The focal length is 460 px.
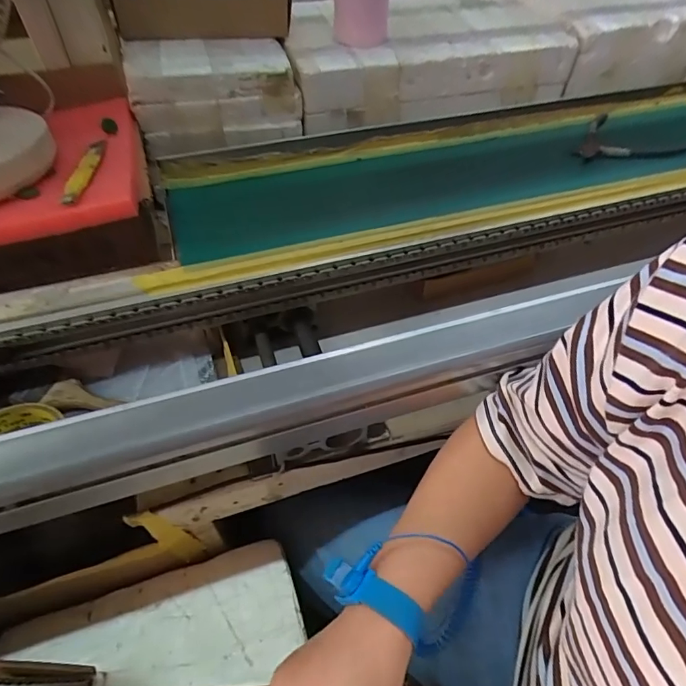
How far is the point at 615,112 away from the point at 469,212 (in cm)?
35.8

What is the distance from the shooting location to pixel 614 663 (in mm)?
218

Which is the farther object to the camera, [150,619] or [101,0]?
[101,0]

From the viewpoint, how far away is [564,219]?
51.4 centimetres

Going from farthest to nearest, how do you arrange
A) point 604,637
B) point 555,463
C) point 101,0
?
point 101,0
point 555,463
point 604,637

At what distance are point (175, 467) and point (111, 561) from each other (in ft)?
0.601

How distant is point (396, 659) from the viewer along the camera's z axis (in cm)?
27.6

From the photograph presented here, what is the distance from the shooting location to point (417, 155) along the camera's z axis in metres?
0.595

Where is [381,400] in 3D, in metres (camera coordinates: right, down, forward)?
(0.031, 0.045, 0.369)

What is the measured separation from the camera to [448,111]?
2.402 ft

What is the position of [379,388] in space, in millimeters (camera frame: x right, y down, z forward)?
(28, 35, 359)

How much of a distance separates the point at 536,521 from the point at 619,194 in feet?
1.230

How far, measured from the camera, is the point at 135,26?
0.649 m

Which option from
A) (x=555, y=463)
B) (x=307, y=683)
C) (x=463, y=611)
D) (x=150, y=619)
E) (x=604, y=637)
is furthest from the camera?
(x=150, y=619)

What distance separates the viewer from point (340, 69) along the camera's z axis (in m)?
0.630

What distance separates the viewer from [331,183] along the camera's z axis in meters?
0.536

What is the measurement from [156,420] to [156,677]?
27.2cm

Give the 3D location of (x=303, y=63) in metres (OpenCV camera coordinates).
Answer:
(-0.054, -0.383, 0.636)

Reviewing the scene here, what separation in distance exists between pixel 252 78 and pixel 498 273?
0.406 meters

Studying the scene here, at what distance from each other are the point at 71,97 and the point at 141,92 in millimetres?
92

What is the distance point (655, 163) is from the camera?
0.564 m

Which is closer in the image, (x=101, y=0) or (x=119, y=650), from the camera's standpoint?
(x=119, y=650)

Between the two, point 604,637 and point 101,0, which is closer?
point 604,637
